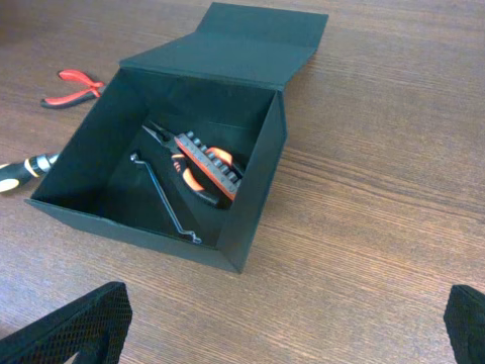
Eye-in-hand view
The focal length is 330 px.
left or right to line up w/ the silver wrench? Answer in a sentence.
The silver wrench is positioned to the gripper's left.
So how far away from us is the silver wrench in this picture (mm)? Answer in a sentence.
Seen from the camera, the silver wrench lies at a depth of 401 mm.
